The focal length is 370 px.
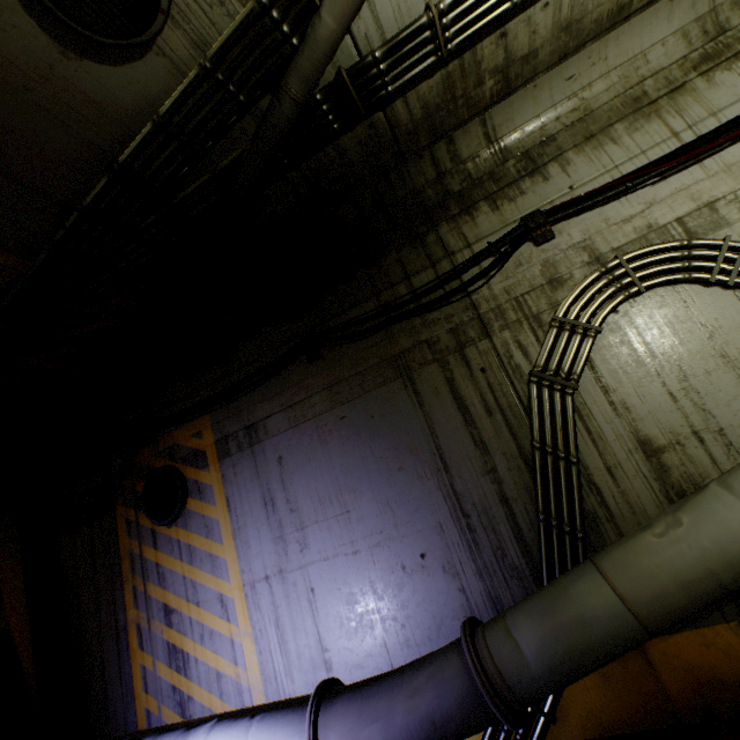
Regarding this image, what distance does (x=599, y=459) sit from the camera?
3.44 metres

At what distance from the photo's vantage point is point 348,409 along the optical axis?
14.8ft

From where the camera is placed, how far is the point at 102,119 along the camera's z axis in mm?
2998

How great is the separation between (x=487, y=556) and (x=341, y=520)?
161 centimetres

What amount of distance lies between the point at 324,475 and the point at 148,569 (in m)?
3.08

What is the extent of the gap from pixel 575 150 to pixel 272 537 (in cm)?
568

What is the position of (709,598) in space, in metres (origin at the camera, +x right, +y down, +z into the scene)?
(1.95, 1.31, 2.12)

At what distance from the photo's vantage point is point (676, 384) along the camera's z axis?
3.32 meters

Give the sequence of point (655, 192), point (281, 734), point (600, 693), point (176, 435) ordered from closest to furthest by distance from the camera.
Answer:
point (281, 734)
point (600, 693)
point (655, 192)
point (176, 435)

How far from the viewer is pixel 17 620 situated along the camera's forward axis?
6039 mm

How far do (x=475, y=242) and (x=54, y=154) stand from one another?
407 cm

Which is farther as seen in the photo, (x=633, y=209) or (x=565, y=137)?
(x=565, y=137)

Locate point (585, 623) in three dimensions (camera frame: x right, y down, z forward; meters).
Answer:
(1.32, 1.56, 2.27)

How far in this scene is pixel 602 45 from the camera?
3844 mm

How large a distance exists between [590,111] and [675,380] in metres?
3.06

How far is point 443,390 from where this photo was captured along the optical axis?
4.11m

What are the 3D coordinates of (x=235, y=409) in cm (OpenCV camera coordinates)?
(-188, 56, 518)

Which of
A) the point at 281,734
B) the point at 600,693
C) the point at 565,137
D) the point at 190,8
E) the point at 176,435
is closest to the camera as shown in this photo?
the point at 190,8

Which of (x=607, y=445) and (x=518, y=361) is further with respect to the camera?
(x=518, y=361)

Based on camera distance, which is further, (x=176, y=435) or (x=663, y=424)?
(x=176, y=435)

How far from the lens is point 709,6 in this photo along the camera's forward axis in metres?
3.72

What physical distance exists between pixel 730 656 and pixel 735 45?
18.2ft

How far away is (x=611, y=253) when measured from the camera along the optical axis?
374 cm
